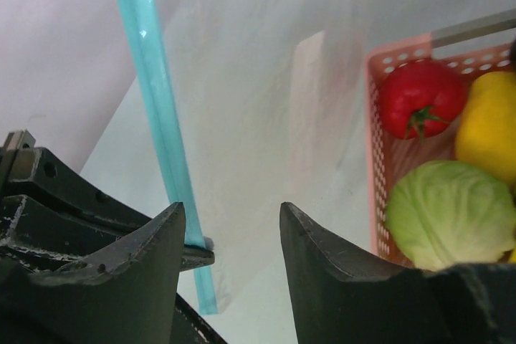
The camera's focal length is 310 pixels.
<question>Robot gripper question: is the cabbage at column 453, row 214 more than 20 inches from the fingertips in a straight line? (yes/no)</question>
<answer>No.</answer>
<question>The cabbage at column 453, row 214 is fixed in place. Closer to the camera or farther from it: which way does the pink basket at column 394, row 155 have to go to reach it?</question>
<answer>Closer.</answer>
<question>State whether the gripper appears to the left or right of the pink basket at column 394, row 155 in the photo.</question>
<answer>Left.</answer>
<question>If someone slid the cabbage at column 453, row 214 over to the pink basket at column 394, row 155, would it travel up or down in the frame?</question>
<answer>Up.</answer>
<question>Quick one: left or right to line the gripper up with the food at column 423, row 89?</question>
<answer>Right.</answer>
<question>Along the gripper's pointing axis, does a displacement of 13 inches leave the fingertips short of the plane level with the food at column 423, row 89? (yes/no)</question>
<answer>No.</answer>
